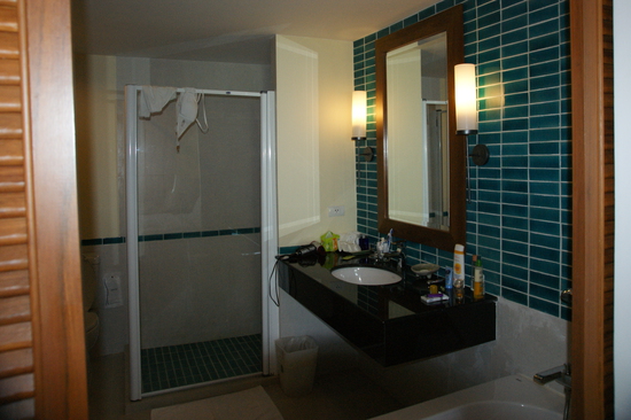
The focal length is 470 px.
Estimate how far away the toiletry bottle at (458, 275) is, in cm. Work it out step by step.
Endpoints: (459, 244), (459, 300)
Real span ≈ 28.1 cm
Apparent span = 300 - 244 = 56 px
Distance = focal length · real span / apparent span = 470 · 28.1 / 56 = 235.8 cm
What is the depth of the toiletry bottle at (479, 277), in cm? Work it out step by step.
Endpoints: (477, 254), (477, 299)
Real span ≈ 20.4 cm
Apparent span = 299 - 254 = 45 px
Distance = focal length · real span / apparent span = 470 · 20.4 / 45 = 213.1 cm
